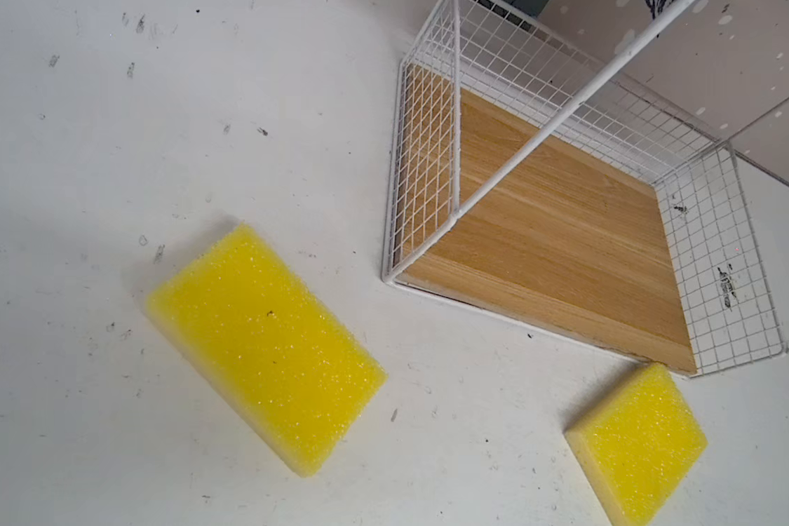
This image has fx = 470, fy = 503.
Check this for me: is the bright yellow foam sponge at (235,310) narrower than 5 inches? yes
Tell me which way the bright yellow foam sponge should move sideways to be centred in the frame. right
